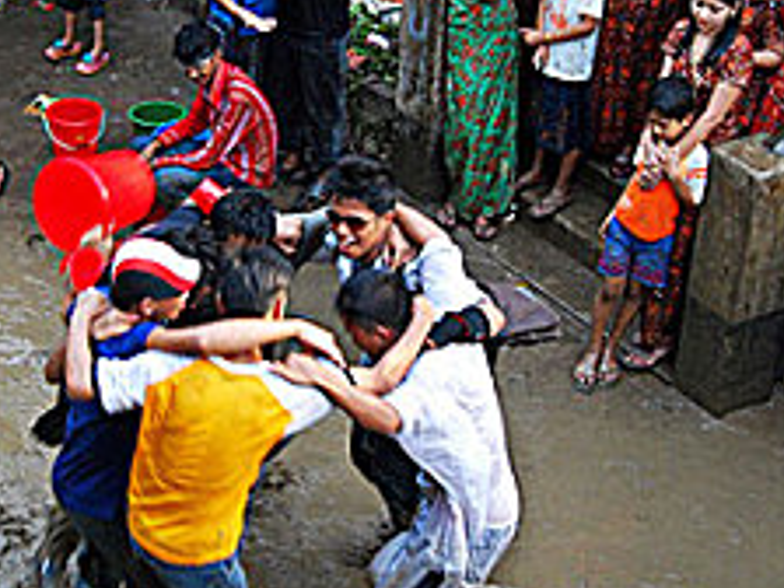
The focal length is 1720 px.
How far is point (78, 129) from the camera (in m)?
6.752
